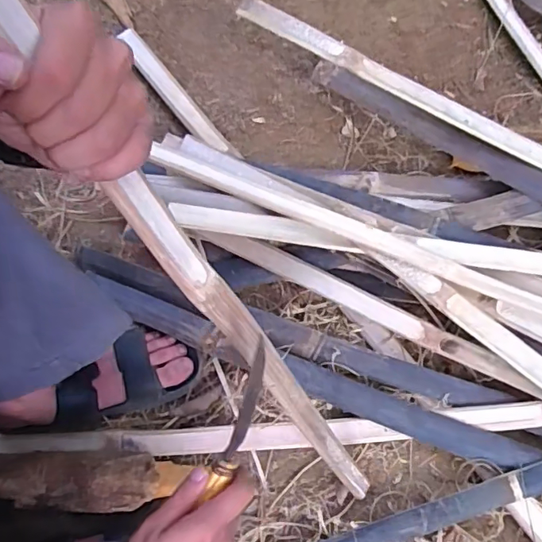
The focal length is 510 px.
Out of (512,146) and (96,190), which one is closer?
(512,146)

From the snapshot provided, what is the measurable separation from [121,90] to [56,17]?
42 millimetres

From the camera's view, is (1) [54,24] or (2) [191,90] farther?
(2) [191,90]

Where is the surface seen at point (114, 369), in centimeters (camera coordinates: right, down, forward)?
(-18.3, 11.6, 59.4)

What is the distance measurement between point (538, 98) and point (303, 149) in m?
0.390

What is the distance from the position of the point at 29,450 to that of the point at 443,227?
0.573m

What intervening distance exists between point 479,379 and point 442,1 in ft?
2.157

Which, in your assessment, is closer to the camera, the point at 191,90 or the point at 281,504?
the point at 281,504

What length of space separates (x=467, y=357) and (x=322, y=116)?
0.420 metres

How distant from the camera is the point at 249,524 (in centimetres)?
55.8

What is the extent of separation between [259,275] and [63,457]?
31.8 centimetres

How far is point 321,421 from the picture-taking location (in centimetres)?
48.0

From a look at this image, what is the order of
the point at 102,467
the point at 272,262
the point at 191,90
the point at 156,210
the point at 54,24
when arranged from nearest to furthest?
the point at 54,24
the point at 156,210
the point at 102,467
the point at 272,262
the point at 191,90

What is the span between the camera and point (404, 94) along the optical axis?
0.674m

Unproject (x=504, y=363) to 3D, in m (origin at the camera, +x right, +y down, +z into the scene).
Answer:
(0.271, 0.108, 0.575)

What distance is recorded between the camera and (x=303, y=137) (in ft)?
2.535

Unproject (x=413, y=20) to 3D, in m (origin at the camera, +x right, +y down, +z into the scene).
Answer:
(0.238, -0.412, 0.877)

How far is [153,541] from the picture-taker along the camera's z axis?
0.363 meters

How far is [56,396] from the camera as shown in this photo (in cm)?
56.0

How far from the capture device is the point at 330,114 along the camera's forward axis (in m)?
0.792

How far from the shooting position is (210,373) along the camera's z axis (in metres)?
0.638

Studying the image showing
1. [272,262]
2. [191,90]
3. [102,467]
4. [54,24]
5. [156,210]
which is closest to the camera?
[54,24]

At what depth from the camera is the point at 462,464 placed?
22.26 inches
